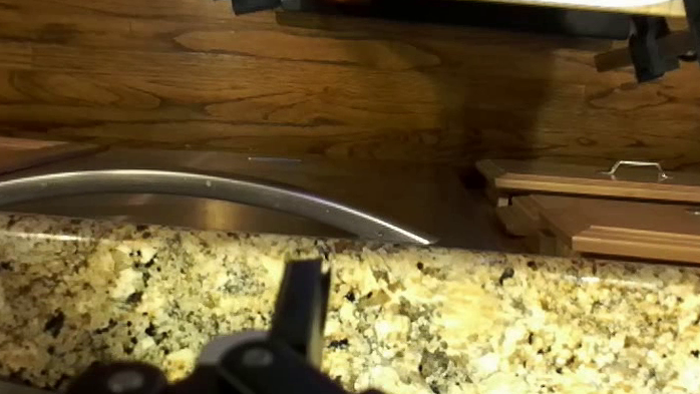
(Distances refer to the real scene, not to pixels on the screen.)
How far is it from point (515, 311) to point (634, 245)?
120 mm

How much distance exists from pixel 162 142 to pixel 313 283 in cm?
151.8

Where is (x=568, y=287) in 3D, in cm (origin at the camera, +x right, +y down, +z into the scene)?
(15.9, 6.6, 52.5)

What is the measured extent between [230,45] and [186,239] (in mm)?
1088

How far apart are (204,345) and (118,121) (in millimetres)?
1154

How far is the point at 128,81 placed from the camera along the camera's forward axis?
1.596 m

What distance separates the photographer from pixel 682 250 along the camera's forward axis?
1.865 feet

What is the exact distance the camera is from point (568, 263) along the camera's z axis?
1.750ft

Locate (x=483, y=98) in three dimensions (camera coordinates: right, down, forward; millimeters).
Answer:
(277, -203, 1518)

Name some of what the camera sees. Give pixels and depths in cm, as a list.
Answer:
- granite counter [464, 343]: 53.5 cm

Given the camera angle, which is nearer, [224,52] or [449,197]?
[449,197]

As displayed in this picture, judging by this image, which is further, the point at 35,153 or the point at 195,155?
the point at 195,155

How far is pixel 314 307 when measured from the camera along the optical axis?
13.7 cm

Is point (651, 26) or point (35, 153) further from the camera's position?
point (35, 153)

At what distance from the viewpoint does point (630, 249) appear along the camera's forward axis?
568mm

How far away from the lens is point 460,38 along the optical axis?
1.511m

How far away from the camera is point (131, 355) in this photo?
555 millimetres

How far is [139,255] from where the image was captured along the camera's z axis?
0.547 m
